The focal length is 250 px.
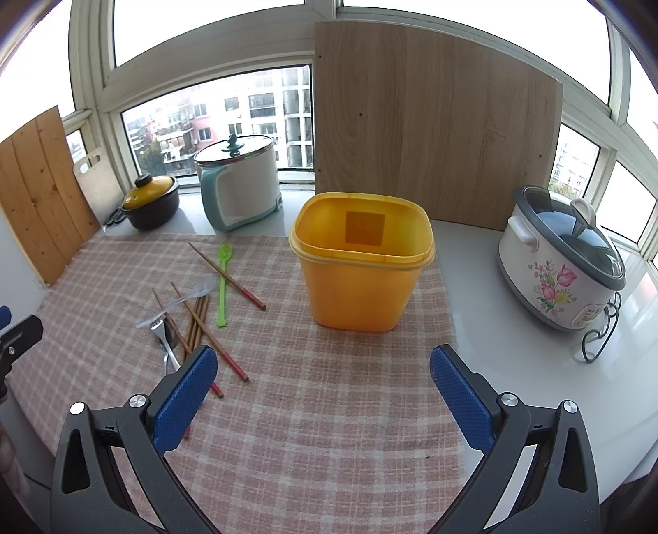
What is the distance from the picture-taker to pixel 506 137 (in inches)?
14.25

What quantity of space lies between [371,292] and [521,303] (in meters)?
0.309

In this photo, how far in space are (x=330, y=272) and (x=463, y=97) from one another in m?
0.435

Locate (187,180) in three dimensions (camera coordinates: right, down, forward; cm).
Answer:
(-41.7, -28.5, 65.6)

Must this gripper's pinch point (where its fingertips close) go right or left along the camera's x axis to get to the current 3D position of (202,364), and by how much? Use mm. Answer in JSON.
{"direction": "left", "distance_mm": 54}

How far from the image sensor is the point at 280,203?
535 millimetres

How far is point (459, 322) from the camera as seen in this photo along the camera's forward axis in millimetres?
323

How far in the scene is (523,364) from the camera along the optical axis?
26.4 centimetres

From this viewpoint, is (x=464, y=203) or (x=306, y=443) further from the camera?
(x=464, y=203)

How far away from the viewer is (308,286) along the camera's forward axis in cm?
27.9

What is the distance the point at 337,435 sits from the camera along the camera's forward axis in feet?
0.753

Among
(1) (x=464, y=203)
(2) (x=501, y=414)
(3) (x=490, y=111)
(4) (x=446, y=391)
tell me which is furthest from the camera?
(1) (x=464, y=203)

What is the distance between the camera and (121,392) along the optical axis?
0.242 m

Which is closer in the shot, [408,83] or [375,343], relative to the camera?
[375,343]

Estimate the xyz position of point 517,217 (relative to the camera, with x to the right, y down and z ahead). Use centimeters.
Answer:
(30.1, -8.7, 30.2)

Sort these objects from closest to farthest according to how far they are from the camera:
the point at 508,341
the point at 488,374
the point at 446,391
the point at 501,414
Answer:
the point at 501,414 → the point at 446,391 → the point at 488,374 → the point at 508,341

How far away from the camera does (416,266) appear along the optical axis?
0.701 ft

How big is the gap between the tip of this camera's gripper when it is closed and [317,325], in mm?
204

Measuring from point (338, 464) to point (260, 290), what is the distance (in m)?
0.266

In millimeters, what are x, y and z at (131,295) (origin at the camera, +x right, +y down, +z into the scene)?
(-354, 42, 366)

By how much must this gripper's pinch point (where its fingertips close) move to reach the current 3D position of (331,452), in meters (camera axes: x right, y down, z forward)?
(0.007, 0.150, 0.087)

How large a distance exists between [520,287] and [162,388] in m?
0.447

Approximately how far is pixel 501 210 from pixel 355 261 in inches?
18.28

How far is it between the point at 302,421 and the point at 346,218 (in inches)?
9.77

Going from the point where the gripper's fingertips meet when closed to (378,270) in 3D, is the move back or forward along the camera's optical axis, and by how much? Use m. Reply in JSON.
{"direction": "forward", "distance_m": 0.093}

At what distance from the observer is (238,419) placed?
0.240m
